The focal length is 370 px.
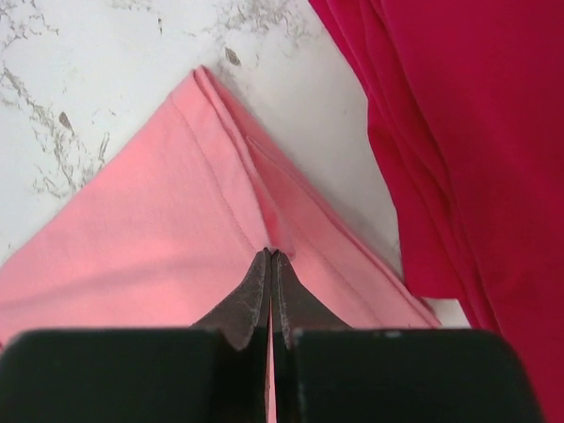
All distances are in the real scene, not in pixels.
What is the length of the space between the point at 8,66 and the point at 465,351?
33.7 cm

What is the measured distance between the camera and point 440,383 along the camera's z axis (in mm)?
31

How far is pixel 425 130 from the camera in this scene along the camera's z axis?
135mm

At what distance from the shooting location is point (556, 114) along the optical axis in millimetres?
111

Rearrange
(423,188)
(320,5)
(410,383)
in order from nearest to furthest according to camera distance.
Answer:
(410,383), (423,188), (320,5)

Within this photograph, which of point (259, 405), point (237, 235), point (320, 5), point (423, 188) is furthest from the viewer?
point (237, 235)

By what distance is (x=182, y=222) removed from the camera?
0.698 ft

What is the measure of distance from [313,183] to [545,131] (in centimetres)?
10.2

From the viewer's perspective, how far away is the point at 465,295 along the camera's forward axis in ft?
0.50

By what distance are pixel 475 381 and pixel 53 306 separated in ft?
0.91

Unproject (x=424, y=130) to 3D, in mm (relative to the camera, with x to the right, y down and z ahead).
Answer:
(52, -30, 135)

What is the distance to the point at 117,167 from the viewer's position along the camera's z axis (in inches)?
9.02

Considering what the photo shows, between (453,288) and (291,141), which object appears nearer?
(453,288)

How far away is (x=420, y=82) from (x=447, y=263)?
0.248ft

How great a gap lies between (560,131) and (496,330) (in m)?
0.07

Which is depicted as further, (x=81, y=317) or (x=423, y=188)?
(x=81, y=317)

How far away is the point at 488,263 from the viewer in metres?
0.12

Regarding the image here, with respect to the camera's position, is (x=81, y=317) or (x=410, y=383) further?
(x=81, y=317)

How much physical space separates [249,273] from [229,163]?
0.09 metres

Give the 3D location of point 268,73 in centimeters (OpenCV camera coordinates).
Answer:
(-0.7, -7.5, 19.8)

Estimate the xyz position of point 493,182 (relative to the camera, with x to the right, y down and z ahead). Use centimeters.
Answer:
(6.7, -0.9, 11.7)

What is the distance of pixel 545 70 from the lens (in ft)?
0.37

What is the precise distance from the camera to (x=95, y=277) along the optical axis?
0.770 ft
